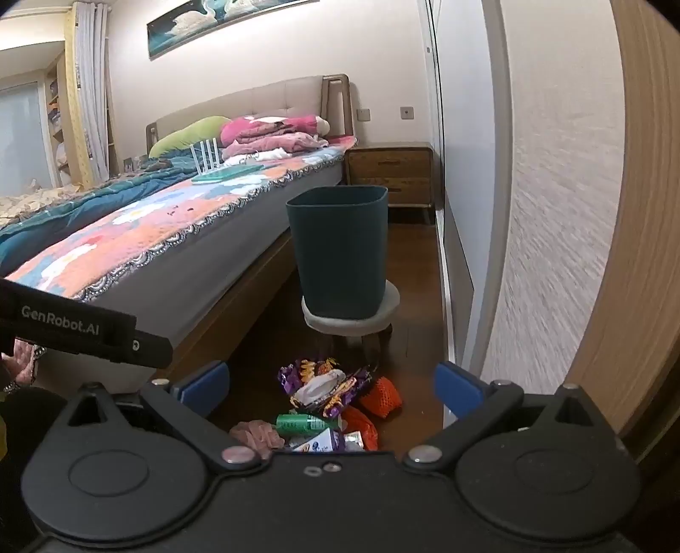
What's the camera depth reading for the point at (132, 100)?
Approx. 1950 millimetres.
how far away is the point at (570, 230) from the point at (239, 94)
Approx. 2220 millimetres.
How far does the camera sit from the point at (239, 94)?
Approx. 1776 millimetres.
